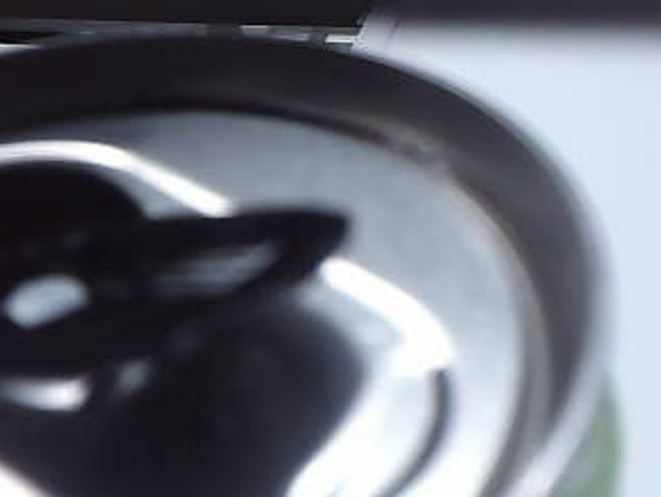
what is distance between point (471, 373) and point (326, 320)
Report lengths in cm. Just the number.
4.4
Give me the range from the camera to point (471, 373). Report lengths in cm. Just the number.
25.1
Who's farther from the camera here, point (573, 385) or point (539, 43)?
point (539, 43)
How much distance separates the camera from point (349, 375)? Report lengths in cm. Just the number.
25.2
